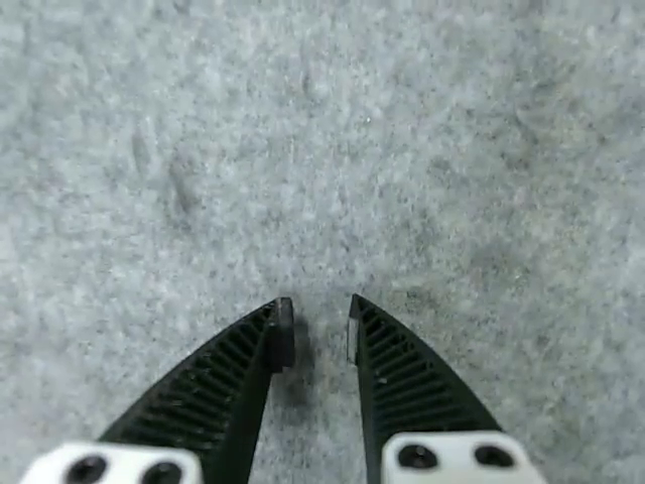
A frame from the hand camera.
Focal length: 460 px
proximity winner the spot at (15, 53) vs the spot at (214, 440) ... the spot at (214, 440)
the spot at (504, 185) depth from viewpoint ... 13.3 cm
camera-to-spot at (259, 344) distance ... 10.7 cm
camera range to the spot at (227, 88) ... 13.4 cm
